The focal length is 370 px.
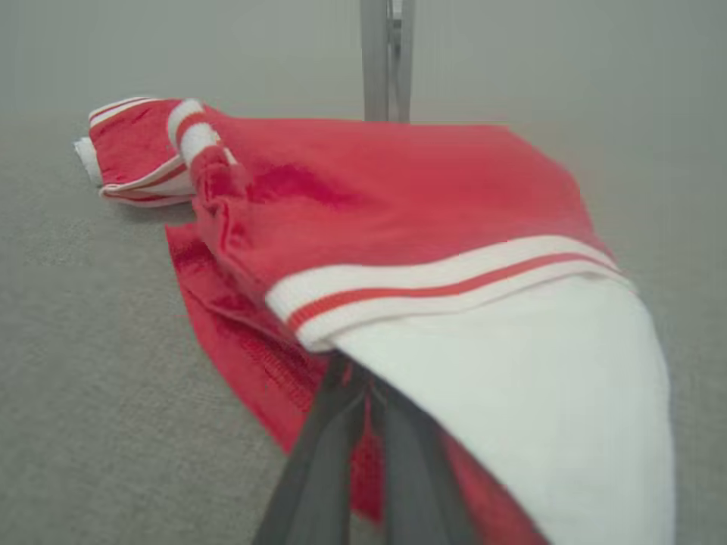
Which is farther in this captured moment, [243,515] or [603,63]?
[603,63]

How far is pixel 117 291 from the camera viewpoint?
16.7cm

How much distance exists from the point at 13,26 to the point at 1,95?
20.8 cm

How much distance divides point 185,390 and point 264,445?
1.50 inches

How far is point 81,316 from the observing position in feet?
0.517

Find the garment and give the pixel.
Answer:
(391, 189)

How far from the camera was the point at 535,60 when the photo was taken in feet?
1.638

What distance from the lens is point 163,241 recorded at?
0.194m

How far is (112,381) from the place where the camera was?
13.3 cm

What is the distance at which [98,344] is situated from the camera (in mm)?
146

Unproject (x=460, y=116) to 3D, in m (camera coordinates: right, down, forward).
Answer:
(0.145, -0.233, 0.578)

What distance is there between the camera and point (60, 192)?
244 mm

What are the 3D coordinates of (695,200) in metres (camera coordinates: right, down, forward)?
(0.189, -0.041, 0.212)

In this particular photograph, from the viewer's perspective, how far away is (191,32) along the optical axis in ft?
2.019

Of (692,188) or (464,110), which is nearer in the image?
(692,188)

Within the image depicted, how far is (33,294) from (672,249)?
303 millimetres

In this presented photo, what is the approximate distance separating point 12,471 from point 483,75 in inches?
23.90

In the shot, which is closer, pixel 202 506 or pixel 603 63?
pixel 202 506
